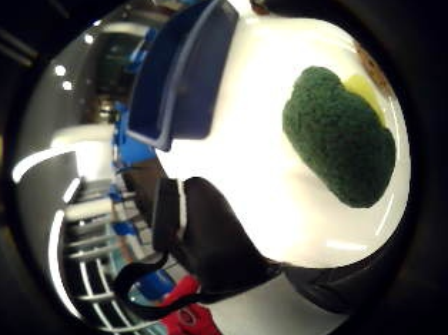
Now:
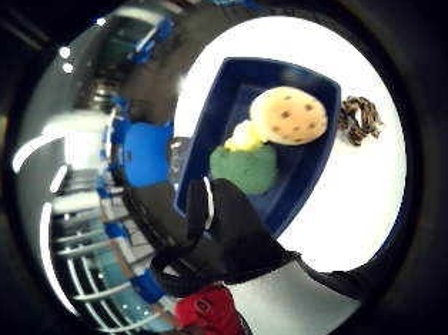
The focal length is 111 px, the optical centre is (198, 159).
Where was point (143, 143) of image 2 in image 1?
hidden
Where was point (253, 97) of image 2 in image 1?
[186, 33]
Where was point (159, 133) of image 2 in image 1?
hidden
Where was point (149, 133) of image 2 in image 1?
hidden
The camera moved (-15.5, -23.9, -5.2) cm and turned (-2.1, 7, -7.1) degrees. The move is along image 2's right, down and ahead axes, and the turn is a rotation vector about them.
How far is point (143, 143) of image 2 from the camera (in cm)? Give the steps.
Same point in image 1: hidden, so can't triangulate
Depth ≈ 72.3 cm
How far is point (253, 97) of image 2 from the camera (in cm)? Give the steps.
Same point in image 1: (186, 33)
Lens distortion: too large to triangulate
Depth ≈ 24.6 cm
